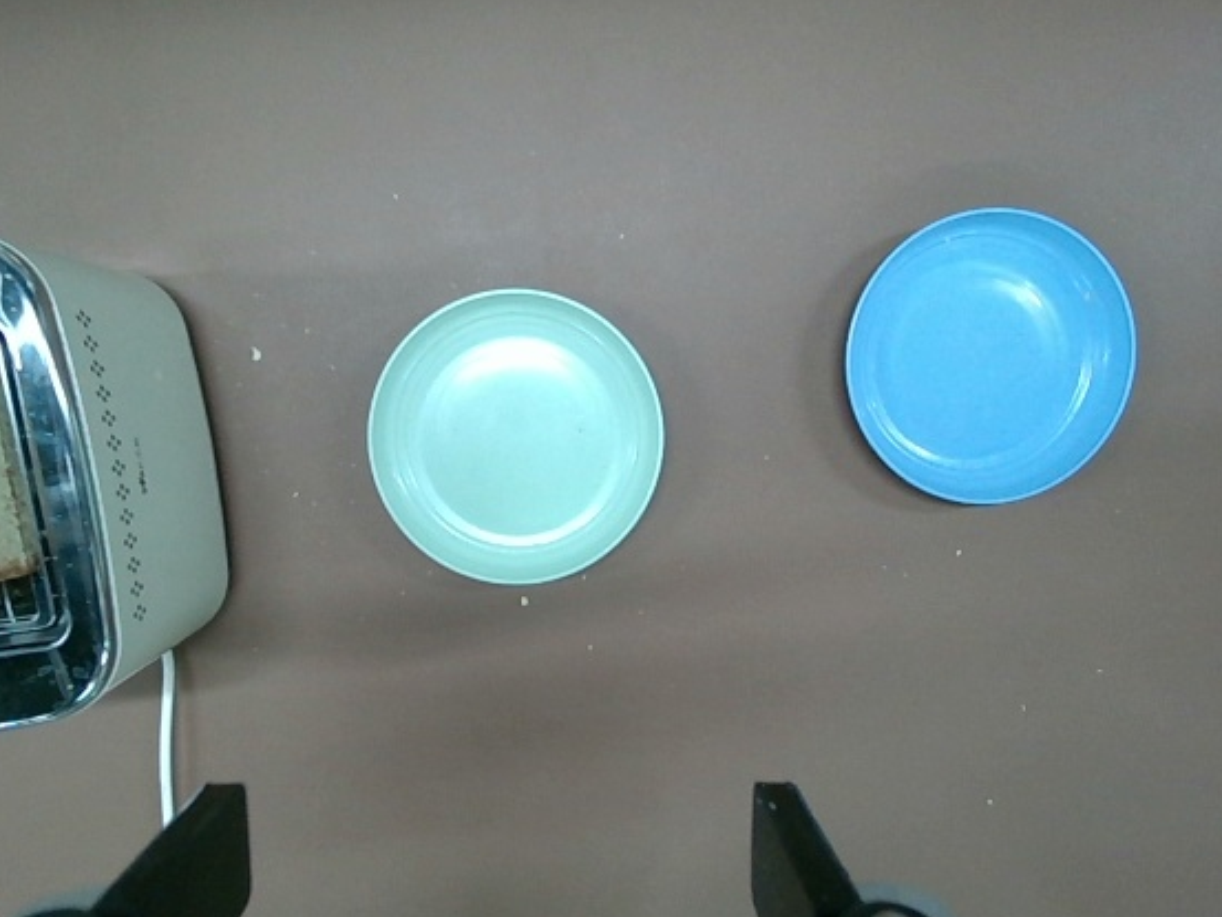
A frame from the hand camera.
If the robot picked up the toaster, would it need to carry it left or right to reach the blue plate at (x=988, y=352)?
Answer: right
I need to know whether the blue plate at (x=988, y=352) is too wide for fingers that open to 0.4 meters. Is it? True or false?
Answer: false
